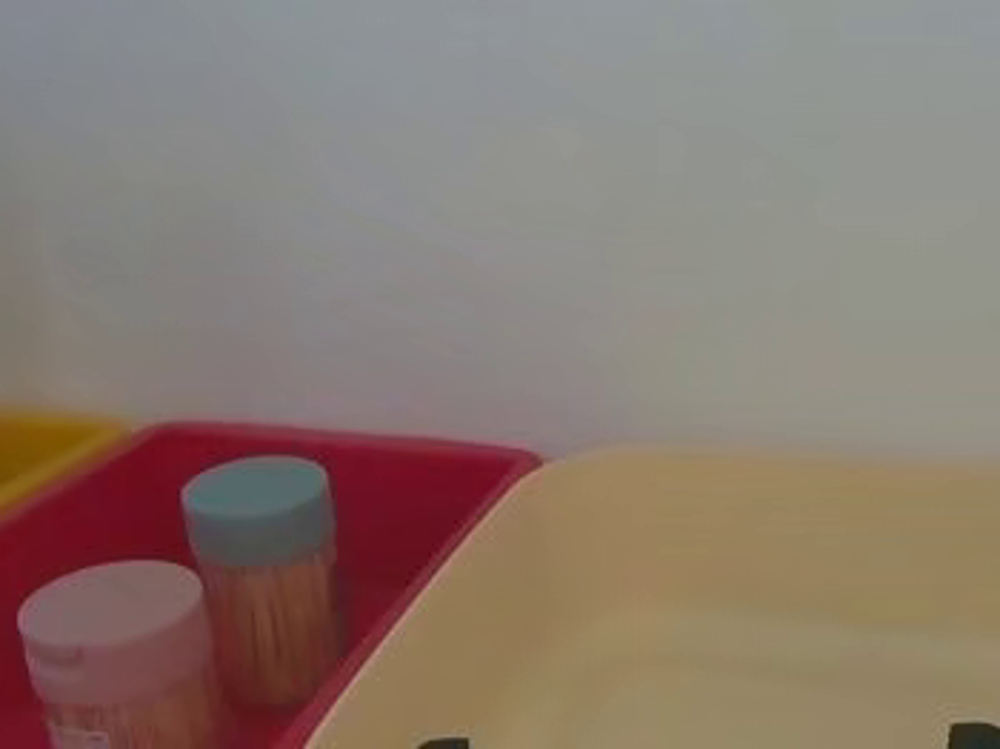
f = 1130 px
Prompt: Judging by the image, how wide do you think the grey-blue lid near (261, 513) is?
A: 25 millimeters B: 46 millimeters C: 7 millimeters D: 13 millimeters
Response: B

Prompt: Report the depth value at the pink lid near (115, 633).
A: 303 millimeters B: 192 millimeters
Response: A

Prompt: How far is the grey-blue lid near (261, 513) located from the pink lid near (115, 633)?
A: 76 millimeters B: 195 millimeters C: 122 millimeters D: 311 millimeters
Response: A

